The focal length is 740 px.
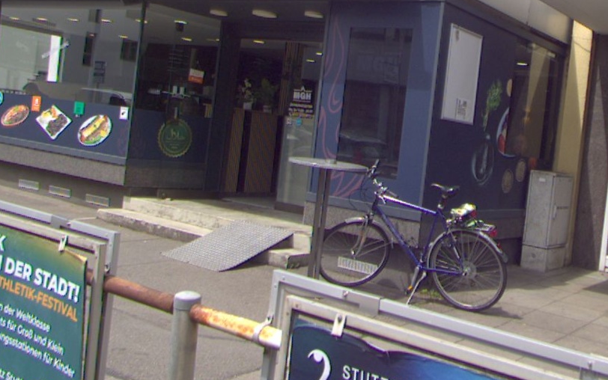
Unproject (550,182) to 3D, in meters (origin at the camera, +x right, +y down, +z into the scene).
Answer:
(2.85, -0.07, 8.24)

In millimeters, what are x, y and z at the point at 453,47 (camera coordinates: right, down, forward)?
(1405, -1289, 6783)

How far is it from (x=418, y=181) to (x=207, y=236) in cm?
265

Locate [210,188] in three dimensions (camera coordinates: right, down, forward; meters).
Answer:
(-1.23, -0.03, 10.37)

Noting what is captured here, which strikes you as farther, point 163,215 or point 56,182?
point 56,182

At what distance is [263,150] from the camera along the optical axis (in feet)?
36.6

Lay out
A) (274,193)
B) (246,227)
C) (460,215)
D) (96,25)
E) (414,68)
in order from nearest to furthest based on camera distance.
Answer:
(460,215) → (414,68) → (246,227) → (274,193) → (96,25)

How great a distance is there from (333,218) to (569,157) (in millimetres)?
3307

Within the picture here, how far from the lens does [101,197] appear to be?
10.0m

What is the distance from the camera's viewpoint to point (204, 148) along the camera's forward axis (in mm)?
10177

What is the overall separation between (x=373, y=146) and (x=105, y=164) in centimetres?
406

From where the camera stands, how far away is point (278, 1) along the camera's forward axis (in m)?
7.91

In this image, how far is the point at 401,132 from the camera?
692 centimetres

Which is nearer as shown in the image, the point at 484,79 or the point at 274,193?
the point at 484,79

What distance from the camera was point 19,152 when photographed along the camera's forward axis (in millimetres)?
11004

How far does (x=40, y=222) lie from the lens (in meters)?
8.98

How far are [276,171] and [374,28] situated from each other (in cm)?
463

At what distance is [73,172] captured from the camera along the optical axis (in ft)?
33.5

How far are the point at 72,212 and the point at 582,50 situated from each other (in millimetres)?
6692

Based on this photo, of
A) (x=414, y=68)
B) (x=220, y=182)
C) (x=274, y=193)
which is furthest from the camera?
(x=274, y=193)

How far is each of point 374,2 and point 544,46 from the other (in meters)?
2.64

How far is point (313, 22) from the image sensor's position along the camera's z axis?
9016 millimetres
